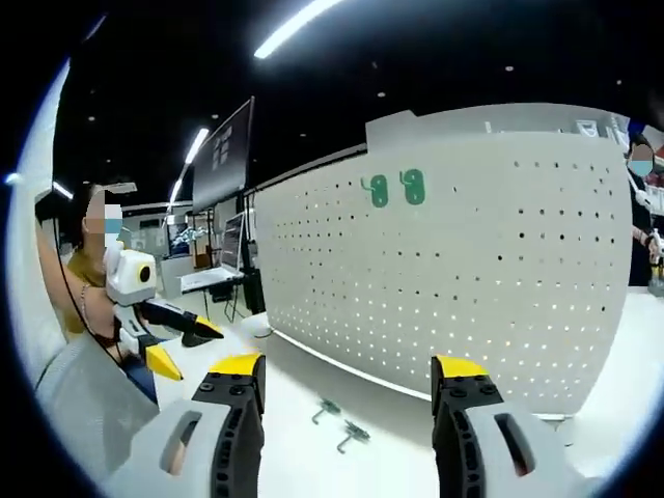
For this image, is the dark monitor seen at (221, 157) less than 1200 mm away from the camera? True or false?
True.
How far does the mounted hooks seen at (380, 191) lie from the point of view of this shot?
288 mm.
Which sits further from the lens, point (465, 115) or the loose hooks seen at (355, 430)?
I think point (465, 115).
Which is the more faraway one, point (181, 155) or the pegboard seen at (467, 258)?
Point (181, 155), it's more distant.
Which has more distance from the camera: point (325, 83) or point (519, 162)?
Point (325, 83) is the more distant one.
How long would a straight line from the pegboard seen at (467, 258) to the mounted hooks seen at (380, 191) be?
It's about 144 mm.
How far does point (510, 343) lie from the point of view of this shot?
It's 193 mm away.
